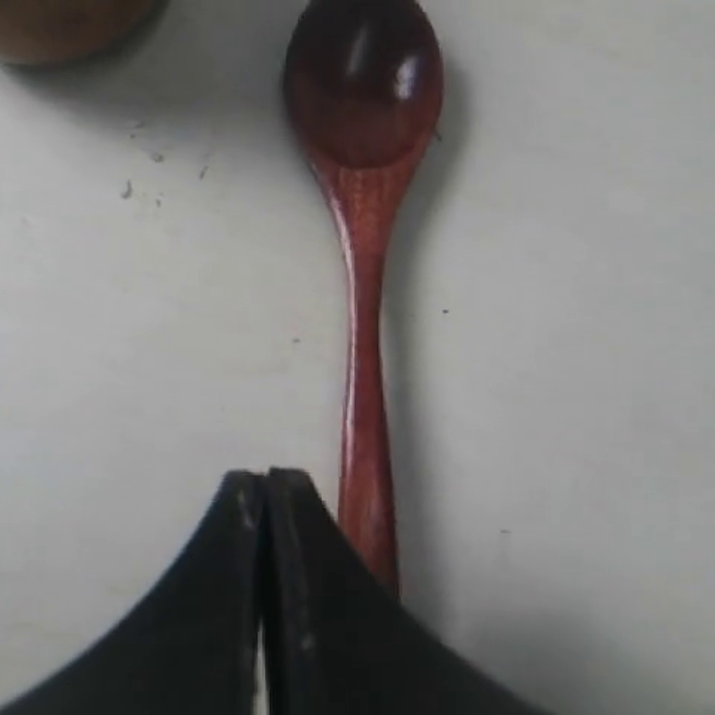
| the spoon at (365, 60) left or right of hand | right |
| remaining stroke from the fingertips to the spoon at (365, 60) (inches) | 4 |
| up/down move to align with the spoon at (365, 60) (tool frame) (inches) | up by 3 |
